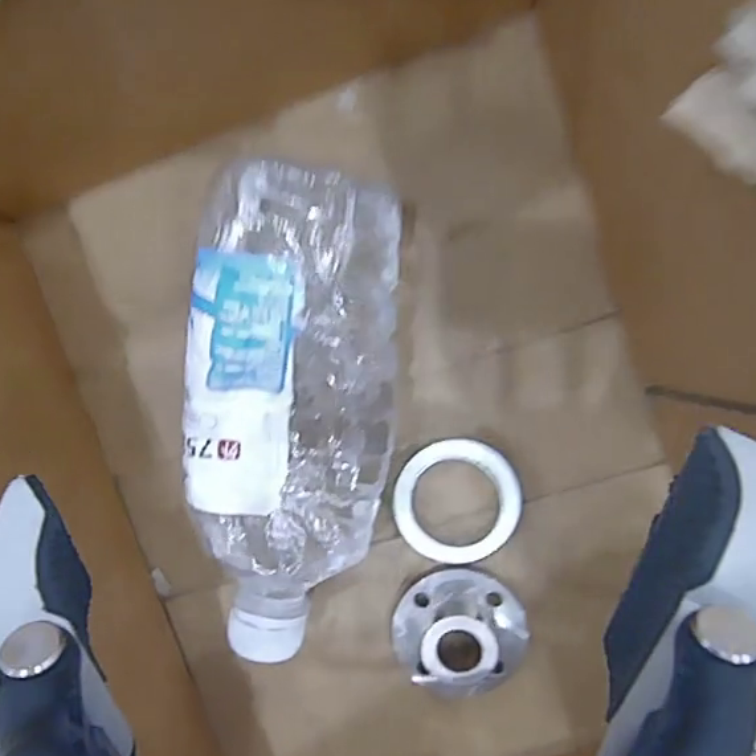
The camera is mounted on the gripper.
How much jaw opening does the crushed plastic bottle require? Measure in mm. Digits only. 78
How much is the width of the white printed label at (248, 301)? Measure in mm. Digits only. 35
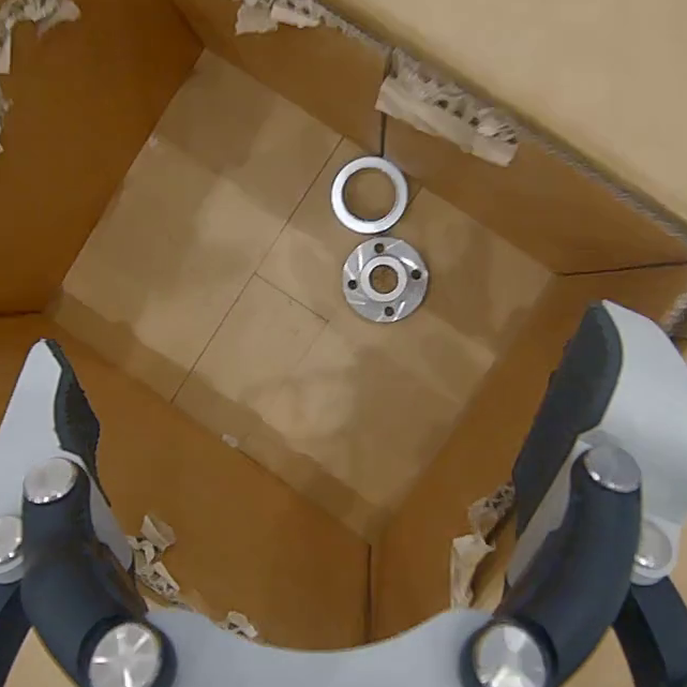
How much jaw opening does the holed silver metal disc at (383, 273) require? Measure in mm. Digits only. 56
